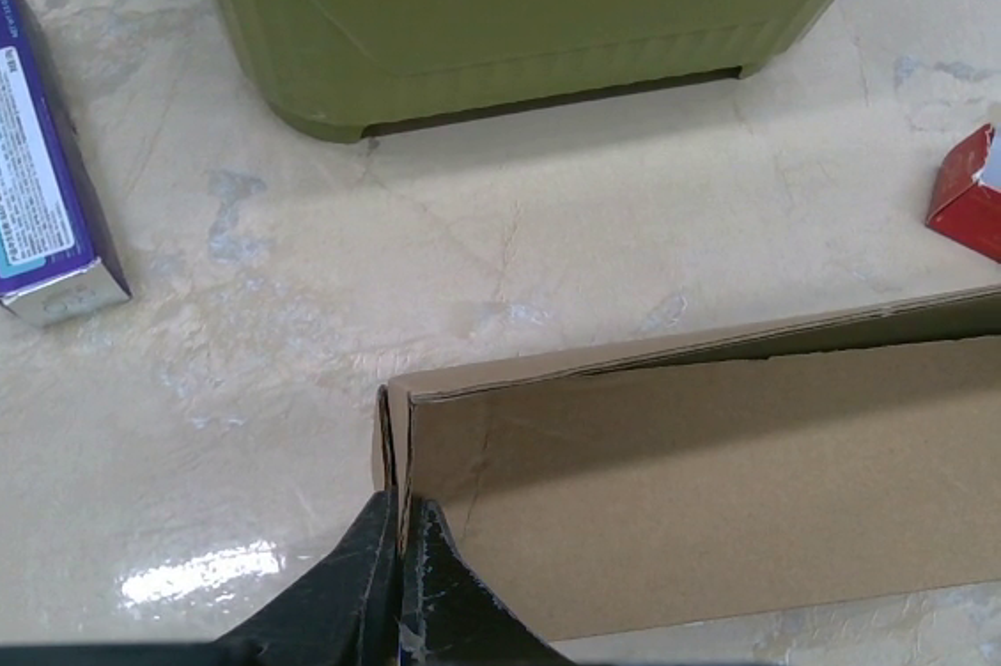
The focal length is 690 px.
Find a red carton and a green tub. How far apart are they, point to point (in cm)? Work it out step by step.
Red carton: at (968, 192), depth ≈ 37.0 cm
Green tub: at (349, 50), depth ≈ 30.8 cm
Difference across the image ≈ 32.9 cm
Depth difference = 37.0 - 30.8 = 6.2 cm
Distance = √(difference across the image² + depth difference²) = √(32.9² + 6.2²) = 33.5 cm
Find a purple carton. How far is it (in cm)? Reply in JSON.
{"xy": [38, 215], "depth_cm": 31.8}
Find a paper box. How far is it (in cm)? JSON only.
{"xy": [810, 461], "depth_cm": 16.8}
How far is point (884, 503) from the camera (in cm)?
16.4
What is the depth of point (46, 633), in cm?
30.2
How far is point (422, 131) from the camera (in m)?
0.39
